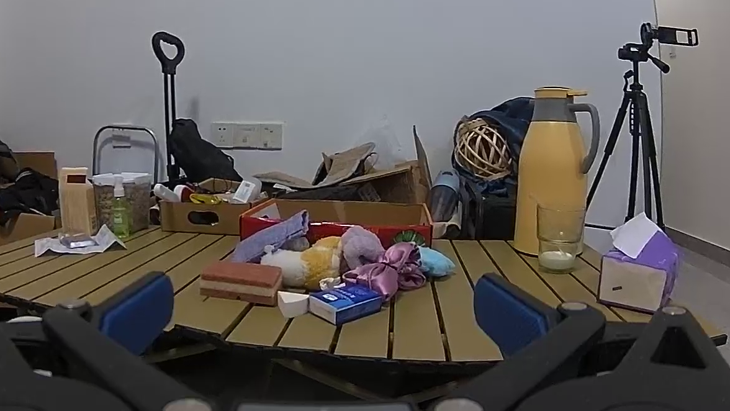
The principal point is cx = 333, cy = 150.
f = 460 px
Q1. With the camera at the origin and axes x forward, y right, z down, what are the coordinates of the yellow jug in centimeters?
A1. 76.0, 40.4, 3.3

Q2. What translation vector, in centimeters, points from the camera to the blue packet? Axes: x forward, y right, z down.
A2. 52.7, 2.4, 16.0

